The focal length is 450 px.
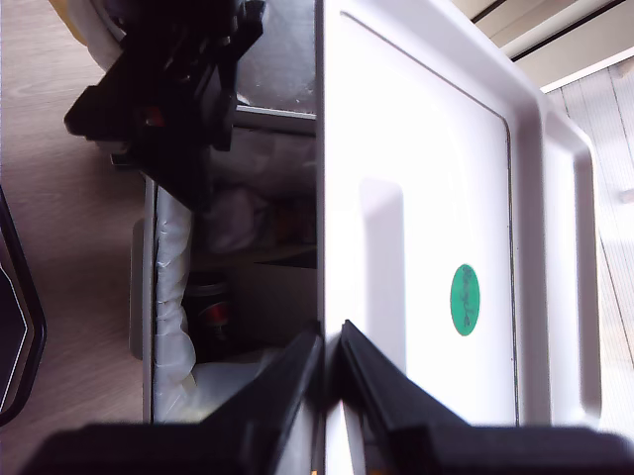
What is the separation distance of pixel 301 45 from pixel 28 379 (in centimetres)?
77.2

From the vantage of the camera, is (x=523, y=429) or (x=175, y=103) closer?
(x=523, y=429)

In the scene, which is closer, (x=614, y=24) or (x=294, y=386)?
(x=294, y=386)

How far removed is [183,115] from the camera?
192mm

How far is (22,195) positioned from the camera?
2.736 feet

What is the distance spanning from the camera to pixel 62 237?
85.6 centimetres

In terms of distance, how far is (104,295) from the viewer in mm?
881

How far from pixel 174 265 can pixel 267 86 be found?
15.3 cm

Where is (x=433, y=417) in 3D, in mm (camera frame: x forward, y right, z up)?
(80, 20, -32)

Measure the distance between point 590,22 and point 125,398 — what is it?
95.0cm

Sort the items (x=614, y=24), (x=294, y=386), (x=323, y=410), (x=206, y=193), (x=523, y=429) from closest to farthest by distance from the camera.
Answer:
(x=523, y=429) → (x=294, y=386) → (x=323, y=410) → (x=206, y=193) → (x=614, y=24)

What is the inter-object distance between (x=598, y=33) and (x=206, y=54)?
1.417 ft

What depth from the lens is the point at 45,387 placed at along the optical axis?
2.740 ft

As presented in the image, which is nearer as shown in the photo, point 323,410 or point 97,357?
point 323,410

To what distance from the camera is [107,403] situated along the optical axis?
876 millimetres

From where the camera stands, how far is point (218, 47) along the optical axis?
0.210 m

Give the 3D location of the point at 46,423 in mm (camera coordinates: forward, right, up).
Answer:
(834, -511, -344)

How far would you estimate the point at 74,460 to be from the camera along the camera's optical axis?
0.053 meters

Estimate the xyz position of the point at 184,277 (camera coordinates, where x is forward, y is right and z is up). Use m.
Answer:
(0.317, -0.097, -0.028)

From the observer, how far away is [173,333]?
298 mm

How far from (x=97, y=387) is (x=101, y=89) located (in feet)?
2.778

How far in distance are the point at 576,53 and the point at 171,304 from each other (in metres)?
0.478

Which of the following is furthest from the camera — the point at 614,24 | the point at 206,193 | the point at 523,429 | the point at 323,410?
the point at 614,24
